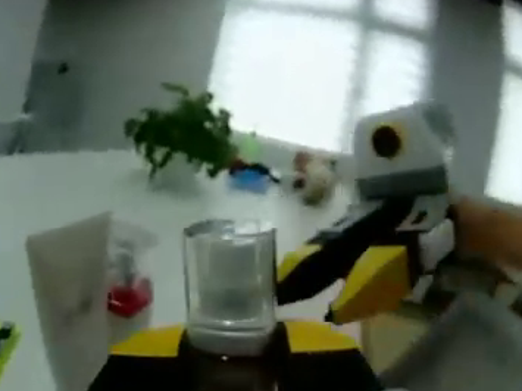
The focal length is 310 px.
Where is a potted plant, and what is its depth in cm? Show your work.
Pixel: (190, 133)
Endpoints: (125, 132), (230, 129)
Apparent size = √((230 - 125)² + (132 - 129)²) = 105 px
Real size ≈ 35.5 cm
Depth = focal length · real size / apparent size = 310 · 35.5 / 105 = 104.8 cm
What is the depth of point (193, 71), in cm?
253.5
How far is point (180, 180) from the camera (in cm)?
101.6
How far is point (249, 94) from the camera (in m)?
2.43
